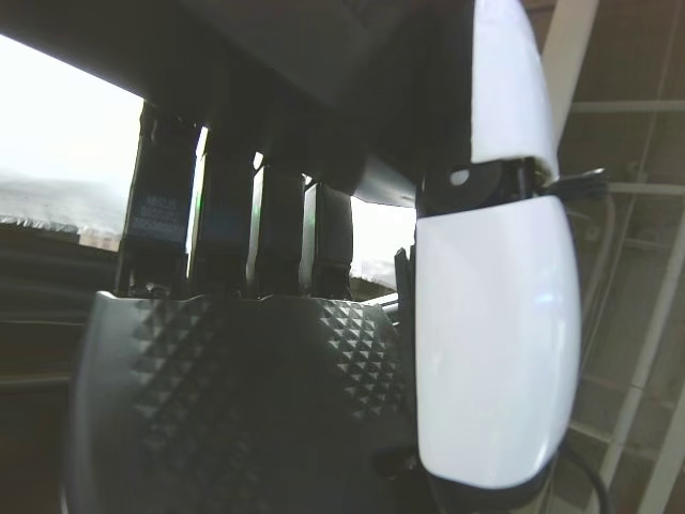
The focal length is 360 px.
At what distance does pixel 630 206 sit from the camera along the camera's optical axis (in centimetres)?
218.3

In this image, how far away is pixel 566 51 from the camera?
6.096ft

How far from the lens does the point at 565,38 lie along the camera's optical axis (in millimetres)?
1861

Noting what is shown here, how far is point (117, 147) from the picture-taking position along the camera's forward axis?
30.3 centimetres

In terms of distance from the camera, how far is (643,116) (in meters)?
2.017

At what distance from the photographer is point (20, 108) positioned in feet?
0.805

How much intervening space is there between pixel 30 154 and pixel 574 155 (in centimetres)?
264.9

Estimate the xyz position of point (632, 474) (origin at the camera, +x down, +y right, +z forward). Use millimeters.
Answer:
(1134, 1641, 2031)

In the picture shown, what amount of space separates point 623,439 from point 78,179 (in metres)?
2.600

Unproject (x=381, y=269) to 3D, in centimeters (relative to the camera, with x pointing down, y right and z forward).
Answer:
(-2.0, 4.2, 54.3)

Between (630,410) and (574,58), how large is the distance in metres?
1.927

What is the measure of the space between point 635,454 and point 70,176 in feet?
9.175

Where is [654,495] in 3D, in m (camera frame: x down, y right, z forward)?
(1.200, 1.697, 1.927)

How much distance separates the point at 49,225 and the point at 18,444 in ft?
0.942

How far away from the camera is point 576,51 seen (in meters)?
1.829

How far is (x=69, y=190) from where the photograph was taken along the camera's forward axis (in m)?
0.292

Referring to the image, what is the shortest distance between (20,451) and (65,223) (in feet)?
0.966

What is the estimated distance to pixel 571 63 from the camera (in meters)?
1.848
